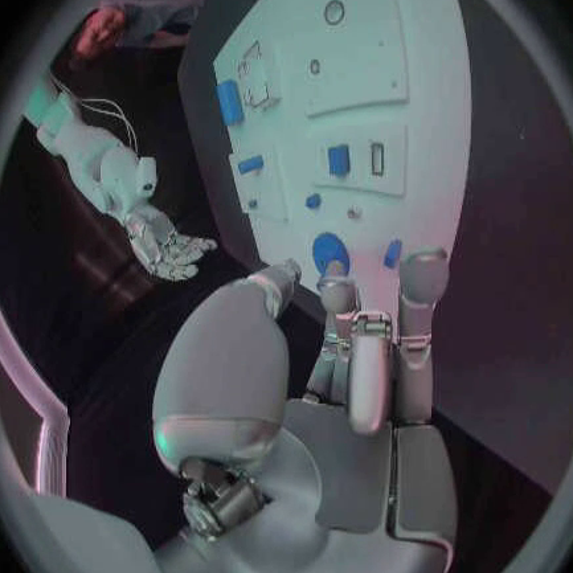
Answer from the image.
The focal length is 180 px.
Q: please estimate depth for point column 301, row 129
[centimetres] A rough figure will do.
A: The camera is 19 cm from point column 301, row 129.
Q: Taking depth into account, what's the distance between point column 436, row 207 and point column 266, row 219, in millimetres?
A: That's roughly 276 mm.
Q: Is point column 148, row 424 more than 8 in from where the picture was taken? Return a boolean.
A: true
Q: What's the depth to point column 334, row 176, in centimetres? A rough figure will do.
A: 18 cm or so.
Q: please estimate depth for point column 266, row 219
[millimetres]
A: The depth is 333 mm.
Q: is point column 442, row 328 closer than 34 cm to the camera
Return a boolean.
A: true
